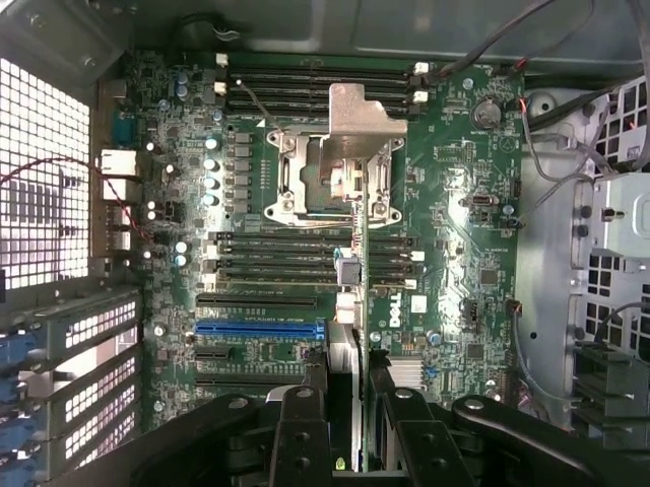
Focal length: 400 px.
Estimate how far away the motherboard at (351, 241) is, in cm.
29.7
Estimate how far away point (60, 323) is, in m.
0.203
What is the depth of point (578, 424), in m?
0.262
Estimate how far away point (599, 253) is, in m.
0.243
